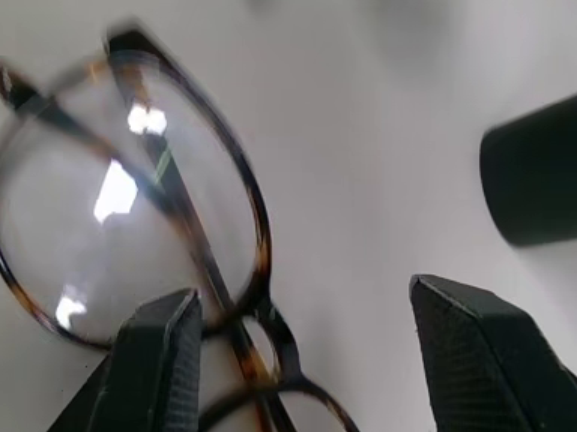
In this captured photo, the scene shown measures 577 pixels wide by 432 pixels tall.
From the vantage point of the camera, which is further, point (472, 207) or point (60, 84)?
point (472, 207)

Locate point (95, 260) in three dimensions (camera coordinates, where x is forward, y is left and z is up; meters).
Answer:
(0.110, 0.036, -0.008)

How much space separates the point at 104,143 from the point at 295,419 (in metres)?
0.073

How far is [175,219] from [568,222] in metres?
0.193

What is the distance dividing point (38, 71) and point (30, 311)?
0.045 metres

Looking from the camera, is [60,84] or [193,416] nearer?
[193,416]

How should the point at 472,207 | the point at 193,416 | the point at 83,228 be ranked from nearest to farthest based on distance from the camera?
the point at 193,416 < the point at 83,228 < the point at 472,207

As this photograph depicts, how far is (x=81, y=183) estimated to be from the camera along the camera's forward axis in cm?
11.2

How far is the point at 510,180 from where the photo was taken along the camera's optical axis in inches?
10.15

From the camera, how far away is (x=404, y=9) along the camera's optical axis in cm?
24.1

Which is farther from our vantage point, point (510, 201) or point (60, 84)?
point (510, 201)

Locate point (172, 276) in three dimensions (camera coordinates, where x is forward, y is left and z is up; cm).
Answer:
(12.2, 2.4, -1.3)

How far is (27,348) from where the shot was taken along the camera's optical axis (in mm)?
93

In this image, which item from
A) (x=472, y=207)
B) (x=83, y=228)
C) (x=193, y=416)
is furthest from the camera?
(x=472, y=207)

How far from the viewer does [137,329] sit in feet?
0.263

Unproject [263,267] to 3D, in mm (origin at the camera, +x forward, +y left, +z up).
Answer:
(138, 6, -12)

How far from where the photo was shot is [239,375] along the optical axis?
126mm

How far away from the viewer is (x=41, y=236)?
0.102 metres

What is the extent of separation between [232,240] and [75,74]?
0.048 metres

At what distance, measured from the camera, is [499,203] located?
0.263m

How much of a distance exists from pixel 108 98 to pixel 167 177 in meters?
0.020

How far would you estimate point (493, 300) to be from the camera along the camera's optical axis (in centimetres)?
8.4
